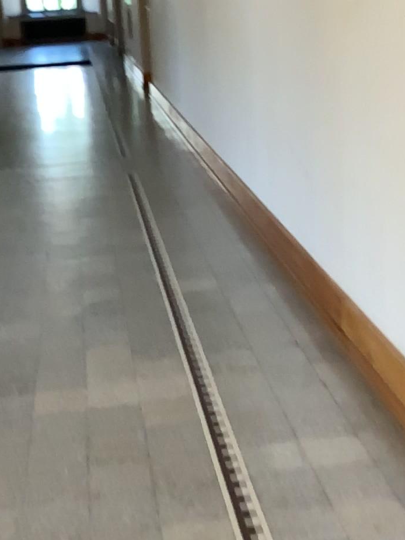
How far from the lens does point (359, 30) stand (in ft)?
10.7

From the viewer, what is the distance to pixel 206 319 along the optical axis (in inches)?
164

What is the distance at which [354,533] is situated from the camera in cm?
259

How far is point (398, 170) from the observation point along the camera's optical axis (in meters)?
3.05

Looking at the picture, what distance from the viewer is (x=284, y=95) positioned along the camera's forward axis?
448cm

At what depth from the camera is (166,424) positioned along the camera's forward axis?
327 centimetres

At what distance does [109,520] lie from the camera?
2.73 m

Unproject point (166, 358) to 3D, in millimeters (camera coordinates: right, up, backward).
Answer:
(-146, -357, -3800)

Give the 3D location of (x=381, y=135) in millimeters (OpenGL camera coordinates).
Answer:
(614, 462, -3176)

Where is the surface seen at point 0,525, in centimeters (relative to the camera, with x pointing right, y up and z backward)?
(-59, -73, -274)

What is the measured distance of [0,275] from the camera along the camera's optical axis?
4.94 metres

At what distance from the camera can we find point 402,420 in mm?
3124
